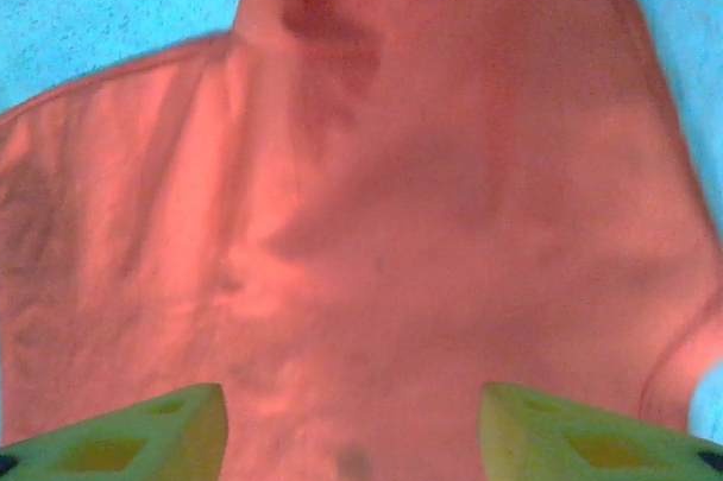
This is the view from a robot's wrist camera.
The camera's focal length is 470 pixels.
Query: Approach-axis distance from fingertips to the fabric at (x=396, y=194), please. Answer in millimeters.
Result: Still 130 millimeters.
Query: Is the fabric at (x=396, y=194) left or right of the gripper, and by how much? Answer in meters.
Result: From here, 0.022 meters right.
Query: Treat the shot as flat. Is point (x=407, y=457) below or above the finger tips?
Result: In the shot, point (x=407, y=457) is below the finger tips.
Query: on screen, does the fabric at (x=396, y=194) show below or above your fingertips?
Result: In the picture, the fabric at (x=396, y=194) is above the fingertips.
